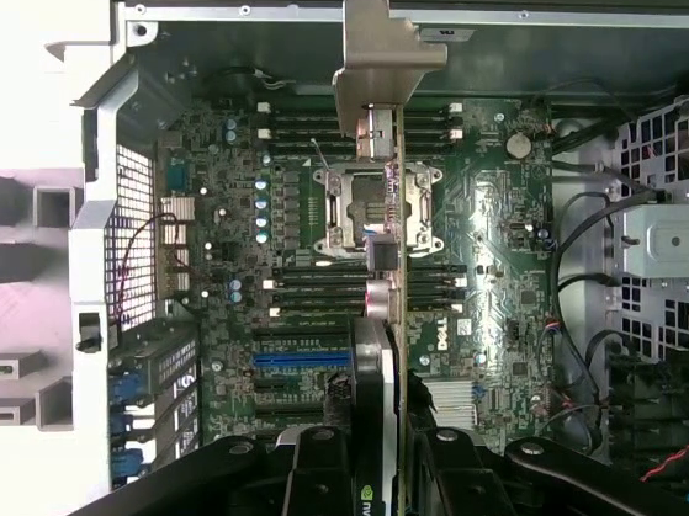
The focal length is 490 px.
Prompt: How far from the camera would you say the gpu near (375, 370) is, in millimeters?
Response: 132 millimeters

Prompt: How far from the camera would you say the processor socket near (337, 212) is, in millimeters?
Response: 381 millimeters

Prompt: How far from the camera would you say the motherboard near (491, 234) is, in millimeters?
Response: 389 millimeters

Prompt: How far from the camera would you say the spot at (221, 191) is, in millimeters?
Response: 381 millimeters

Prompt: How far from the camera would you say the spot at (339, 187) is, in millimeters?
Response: 381 millimeters

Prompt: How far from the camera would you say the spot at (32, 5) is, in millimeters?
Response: 230 millimeters

